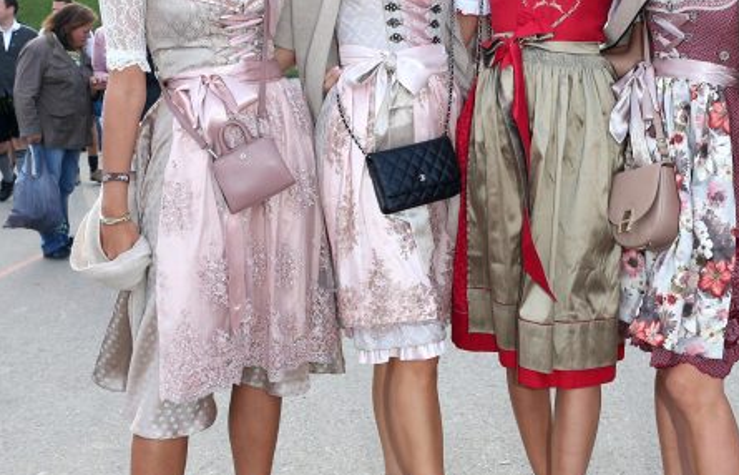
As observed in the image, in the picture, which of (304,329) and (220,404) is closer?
(304,329)

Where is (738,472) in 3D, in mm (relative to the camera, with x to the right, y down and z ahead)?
(973, 623, 3331)

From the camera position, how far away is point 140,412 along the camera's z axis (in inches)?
138

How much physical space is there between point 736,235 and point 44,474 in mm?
2885

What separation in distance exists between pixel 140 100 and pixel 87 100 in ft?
23.8

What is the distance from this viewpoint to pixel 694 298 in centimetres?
331

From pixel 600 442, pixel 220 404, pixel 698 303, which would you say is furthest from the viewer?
pixel 220 404

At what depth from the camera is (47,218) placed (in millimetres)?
8259

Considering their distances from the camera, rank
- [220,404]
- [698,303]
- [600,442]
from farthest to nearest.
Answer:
[220,404] → [600,442] → [698,303]

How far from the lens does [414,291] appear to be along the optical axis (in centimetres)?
353

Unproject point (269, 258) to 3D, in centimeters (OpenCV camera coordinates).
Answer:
(-27, 6, 358)

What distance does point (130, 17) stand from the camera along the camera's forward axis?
11.4 feet

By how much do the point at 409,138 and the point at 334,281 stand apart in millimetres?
464

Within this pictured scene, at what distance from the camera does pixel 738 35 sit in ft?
10.8

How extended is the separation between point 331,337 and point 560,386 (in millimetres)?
670

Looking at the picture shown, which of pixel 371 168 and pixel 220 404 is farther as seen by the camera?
pixel 220 404

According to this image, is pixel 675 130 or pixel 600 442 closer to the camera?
pixel 675 130

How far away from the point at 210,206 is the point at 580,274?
1002 millimetres

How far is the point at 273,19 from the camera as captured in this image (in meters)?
3.66

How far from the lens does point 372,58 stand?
360 centimetres

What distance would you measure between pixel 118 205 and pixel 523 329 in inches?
44.2

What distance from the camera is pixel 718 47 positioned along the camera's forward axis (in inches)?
130

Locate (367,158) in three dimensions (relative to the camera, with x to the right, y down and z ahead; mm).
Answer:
(-3, -215, 3510)
